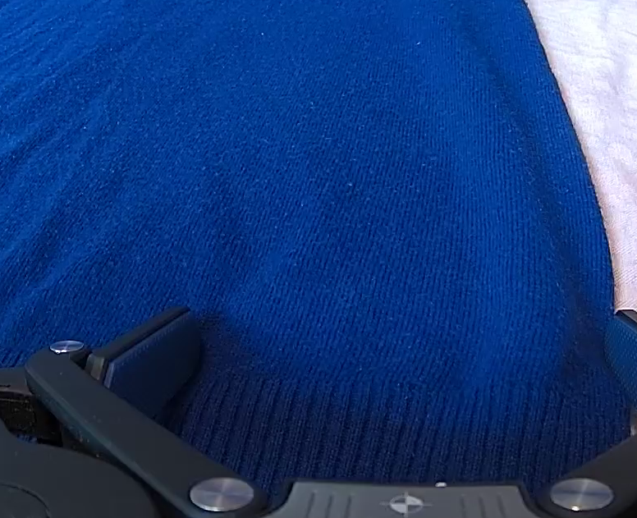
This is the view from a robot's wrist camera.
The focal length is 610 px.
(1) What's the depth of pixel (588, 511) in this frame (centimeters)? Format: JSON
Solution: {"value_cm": 5.7}
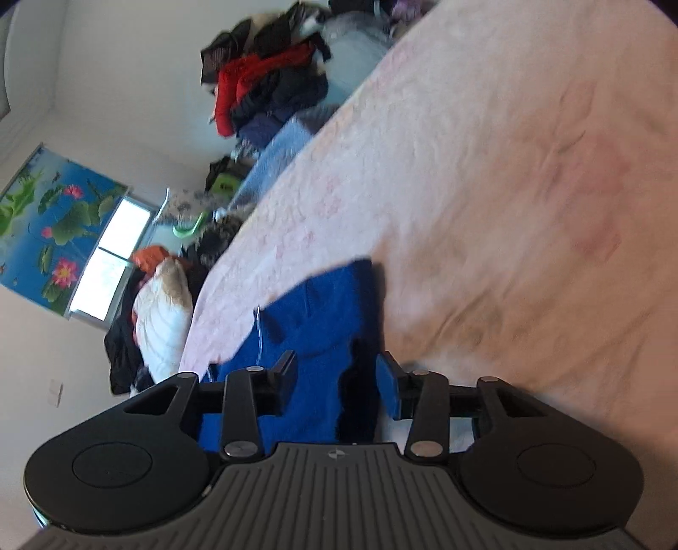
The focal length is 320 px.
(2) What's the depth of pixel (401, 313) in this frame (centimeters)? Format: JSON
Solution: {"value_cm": 18.1}
